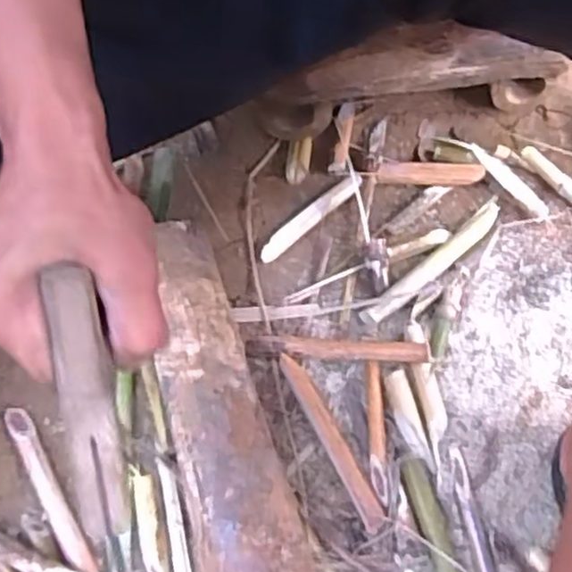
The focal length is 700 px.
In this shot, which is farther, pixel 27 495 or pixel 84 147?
pixel 27 495

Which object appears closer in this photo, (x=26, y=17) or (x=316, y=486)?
(x=26, y=17)

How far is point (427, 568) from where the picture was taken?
443 mm

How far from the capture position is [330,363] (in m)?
0.514

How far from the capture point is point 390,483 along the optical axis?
462 millimetres

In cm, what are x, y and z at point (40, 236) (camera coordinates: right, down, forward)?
(-9.8, -2.0, 29.5)

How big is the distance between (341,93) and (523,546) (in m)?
0.357

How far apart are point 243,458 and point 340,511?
8.9cm

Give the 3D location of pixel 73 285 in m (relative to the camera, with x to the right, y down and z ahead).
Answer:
(-0.086, 0.000, 0.297)

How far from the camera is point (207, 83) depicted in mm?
452

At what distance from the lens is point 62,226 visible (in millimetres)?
295

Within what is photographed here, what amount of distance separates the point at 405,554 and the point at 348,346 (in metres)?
0.143

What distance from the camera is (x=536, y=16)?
34.6 centimetres

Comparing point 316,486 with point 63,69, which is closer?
point 63,69

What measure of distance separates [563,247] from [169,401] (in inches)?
12.60

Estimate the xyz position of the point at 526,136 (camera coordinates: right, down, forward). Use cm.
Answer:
(20.7, -12.7, 58.6)

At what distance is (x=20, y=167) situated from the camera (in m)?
0.311

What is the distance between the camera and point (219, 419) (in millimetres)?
441

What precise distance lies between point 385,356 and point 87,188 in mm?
256

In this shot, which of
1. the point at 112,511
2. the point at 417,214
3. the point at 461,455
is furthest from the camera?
the point at 417,214

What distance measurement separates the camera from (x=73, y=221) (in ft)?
0.975

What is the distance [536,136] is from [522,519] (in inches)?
12.52

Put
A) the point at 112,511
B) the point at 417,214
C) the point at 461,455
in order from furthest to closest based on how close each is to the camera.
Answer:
1. the point at 417,214
2. the point at 461,455
3. the point at 112,511
